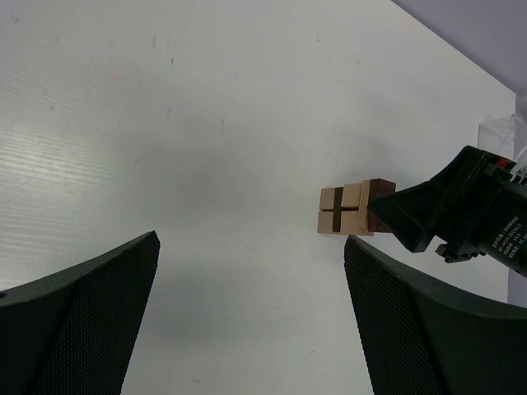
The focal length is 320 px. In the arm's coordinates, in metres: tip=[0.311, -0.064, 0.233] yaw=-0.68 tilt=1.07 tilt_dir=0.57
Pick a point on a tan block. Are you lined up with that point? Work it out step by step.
Tan block: pixel (352, 189)
Where the gripper would land if it went straight down: (153, 233)
Error right in the picture ≈ 0.228 m
Error up in the picture ≈ 0.057 m
Picture right, in the arm's axes = (cos(yaw), sin(yaw)) = (cos(-0.68), sin(-0.68)) = (0.778, -0.629)
Picture up, in the arm's axes = (-sin(yaw), cos(yaw)) = (0.629, 0.778)
Move = error right × picture right + error up × picture up = 0.228 × (0.778, -0.629) + 0.057 × (0.629, 0.778) = (0.213, -0.099) m
Target = tip + move = (0.311, -0.064) + (0.213, -0.099) = (0.524, -0.163) m
Distance to move = √(0.213² + (-0.099)²) = 0.235 m
Lined up (within 0.02 m)? 0.235 ≥ 0.02, so no
